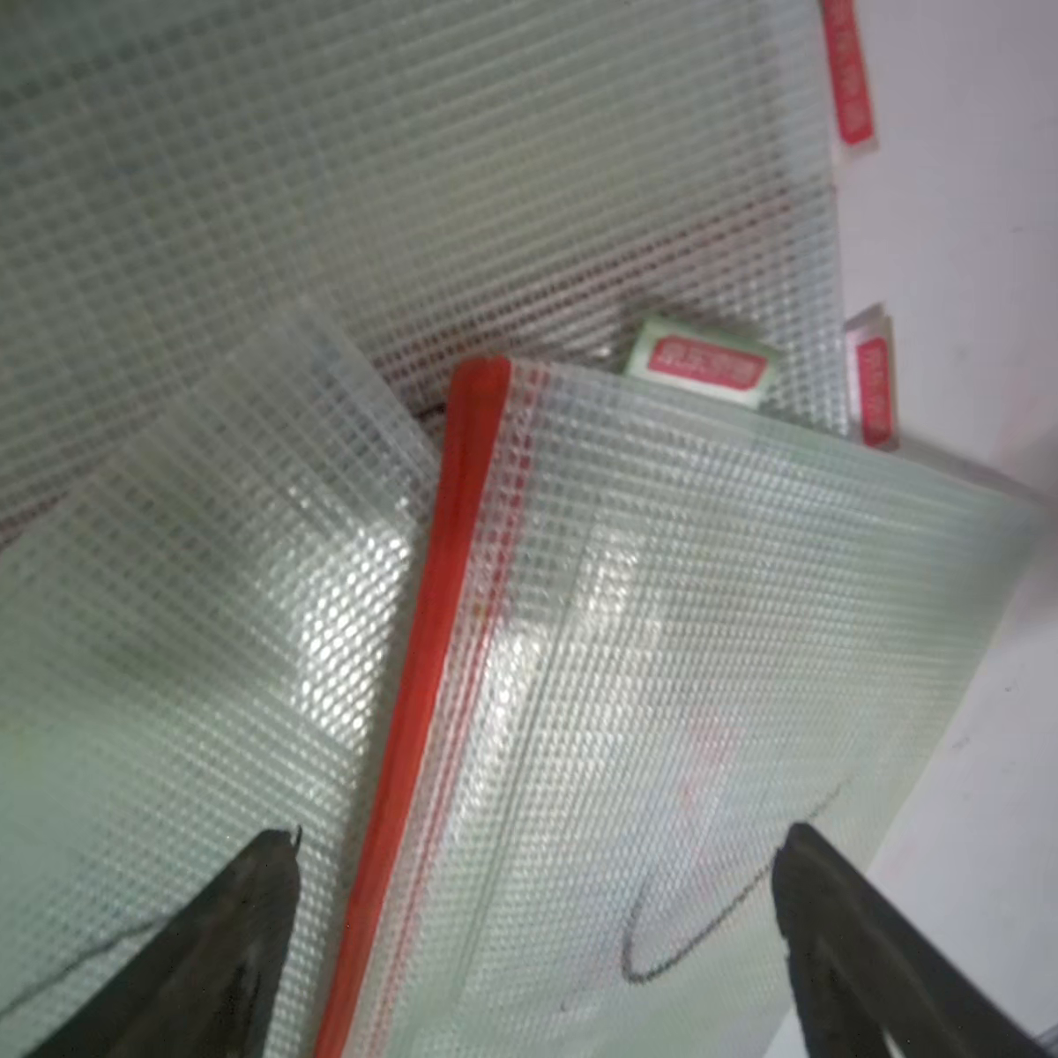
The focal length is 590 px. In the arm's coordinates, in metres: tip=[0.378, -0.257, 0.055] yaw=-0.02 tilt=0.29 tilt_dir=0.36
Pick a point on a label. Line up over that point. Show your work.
Label: at (706, 368)
Going straight down, the gripper lands at: (489, 682)
Error right in the picture ≈ 0.046 m
Error up in the picture ≈ 0.066 m
Picture right, in the arm's axes = (cos(yaw), sin(yaw)) = (cos(-0.02), sin(-0.02)) = (1.000, -0.020)
Picture up, in the arm's axes = (-sin(yaw), cos(yaw)) = (0.020, 1.000)
Move = error right * picture right + error up * picture up = 0.046 * (1.000, -0.020) + 0.066 * (0.020, 1.000) = (0.047, 0.065) m
Target = tip + move = (0.378, -0.257) + (0.047, 0.065) = (0.425, -0.192) m
Distance to move = sqrt(0.047^2 + 0.065^2) = 0.080 m
Lined up before the move (within 0.02 m)? 0.080 >= 0.02, so no
